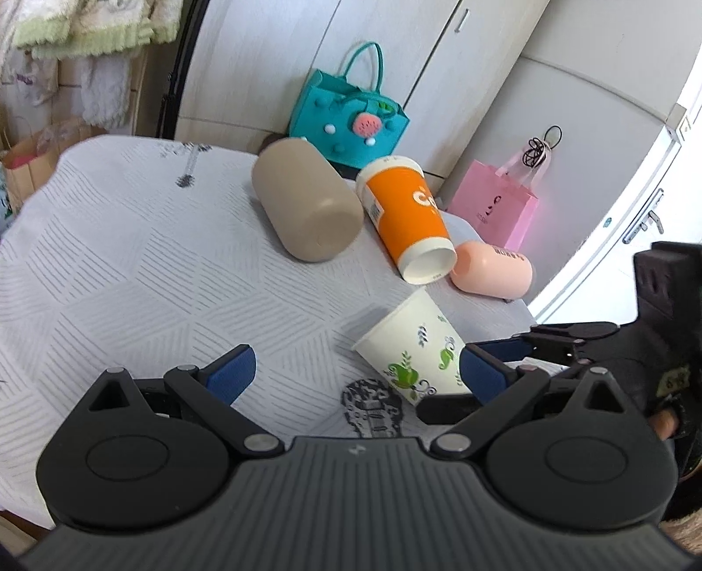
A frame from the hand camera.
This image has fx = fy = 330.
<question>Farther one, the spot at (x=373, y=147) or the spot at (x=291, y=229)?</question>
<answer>The spot at (x=373, y=147)</answer>
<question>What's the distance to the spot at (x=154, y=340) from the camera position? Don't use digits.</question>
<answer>Seven inches</answer>
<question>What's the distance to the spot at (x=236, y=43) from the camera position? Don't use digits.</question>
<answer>Twenty-seven inches</answer>
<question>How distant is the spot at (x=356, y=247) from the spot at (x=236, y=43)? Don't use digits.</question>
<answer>Thirty inches</answer>
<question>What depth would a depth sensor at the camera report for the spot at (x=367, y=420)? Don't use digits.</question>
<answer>Eight inches</answer>
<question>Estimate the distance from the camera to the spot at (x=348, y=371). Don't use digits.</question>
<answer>Nine inches</answer>
